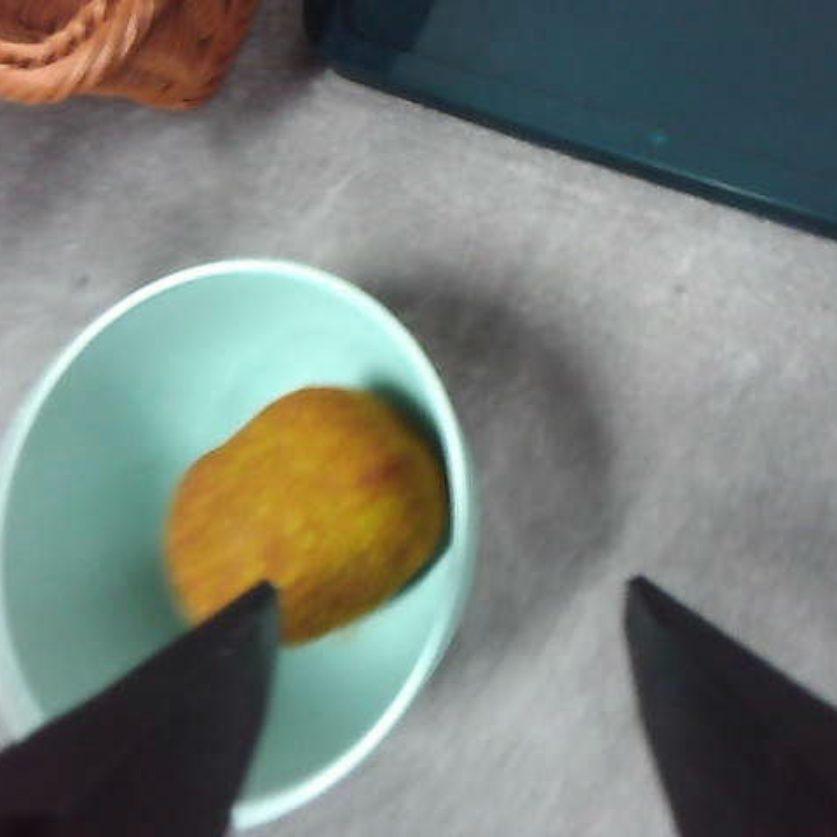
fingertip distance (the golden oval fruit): 6.3 centimetres
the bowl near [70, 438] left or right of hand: left
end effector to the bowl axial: 7.6 centimetres
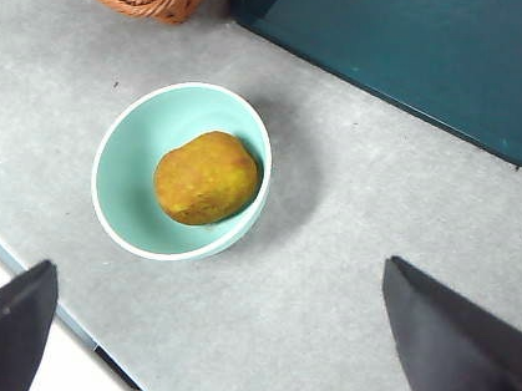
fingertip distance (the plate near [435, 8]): 34.6 centimetres
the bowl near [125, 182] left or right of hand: left
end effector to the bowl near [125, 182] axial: 24.0 centimetres
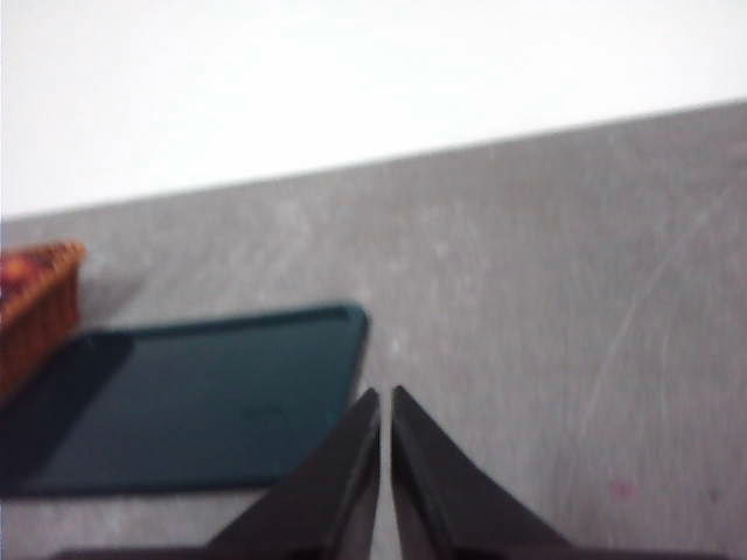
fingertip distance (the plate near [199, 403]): 26.4 centimetres
